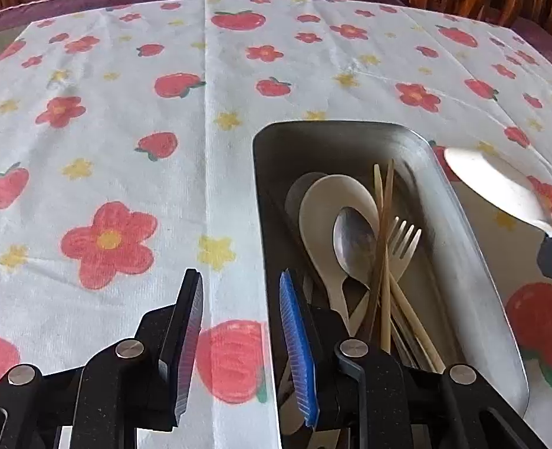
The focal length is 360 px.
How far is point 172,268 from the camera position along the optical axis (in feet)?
0.722

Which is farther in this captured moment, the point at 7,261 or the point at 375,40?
the point at 375,40

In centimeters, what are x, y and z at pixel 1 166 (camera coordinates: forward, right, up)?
(25.8, -24.9, 4.7)

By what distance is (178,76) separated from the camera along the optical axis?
1.165 ft

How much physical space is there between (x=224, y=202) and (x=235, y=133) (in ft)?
0.259

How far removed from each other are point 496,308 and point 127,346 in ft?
0.565

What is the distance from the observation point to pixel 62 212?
237mm

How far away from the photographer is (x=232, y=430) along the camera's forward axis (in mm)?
166

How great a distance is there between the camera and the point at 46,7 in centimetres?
80.5

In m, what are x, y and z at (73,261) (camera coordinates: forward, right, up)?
(0.215, -0.134, -0.027)

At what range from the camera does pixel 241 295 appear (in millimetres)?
214

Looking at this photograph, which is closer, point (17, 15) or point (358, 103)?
point (358, 103)

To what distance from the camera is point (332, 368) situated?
8.3 centimetres

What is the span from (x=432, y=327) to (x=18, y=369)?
215 millimetres

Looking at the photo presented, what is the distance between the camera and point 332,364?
0.274 feet

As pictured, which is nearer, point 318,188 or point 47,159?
point 318,188

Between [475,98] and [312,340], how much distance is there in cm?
41.9

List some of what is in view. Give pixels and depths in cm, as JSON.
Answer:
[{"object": "cream spoon", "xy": [329, 213], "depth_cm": 21.3}, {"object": "metal spoon", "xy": [352, 240], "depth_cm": 20.9}, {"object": "fork", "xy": [402, 263], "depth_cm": 22.3}, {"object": "tablecloth", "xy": [125, 143], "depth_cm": 28.6}, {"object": "metal tray", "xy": [488, 278], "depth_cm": 16.8}]
